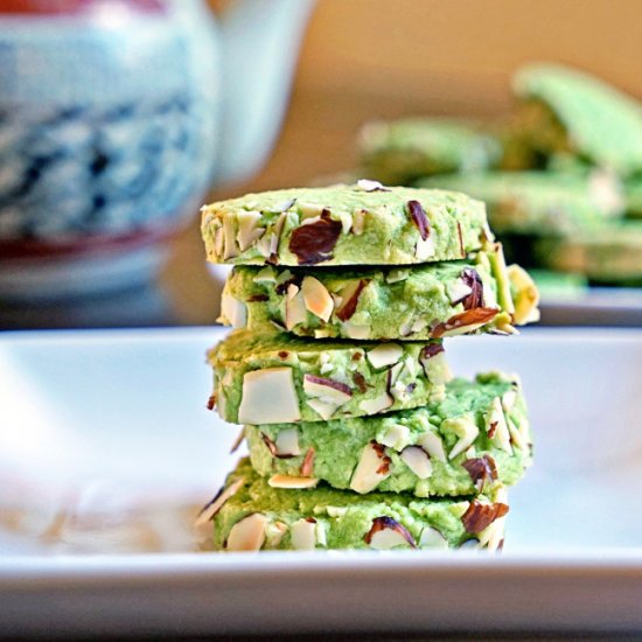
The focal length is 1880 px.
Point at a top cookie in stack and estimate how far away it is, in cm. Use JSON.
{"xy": [344, 227], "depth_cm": 28.7}
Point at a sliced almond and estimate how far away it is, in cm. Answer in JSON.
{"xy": [465, 322], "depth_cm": 29.7}
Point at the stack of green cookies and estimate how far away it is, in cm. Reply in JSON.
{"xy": [364, 370], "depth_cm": 29.4}
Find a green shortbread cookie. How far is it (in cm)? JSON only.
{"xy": [378, 299], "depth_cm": 29.1}
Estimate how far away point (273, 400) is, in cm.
29.6
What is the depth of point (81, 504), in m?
0.336
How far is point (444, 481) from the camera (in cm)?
29.9
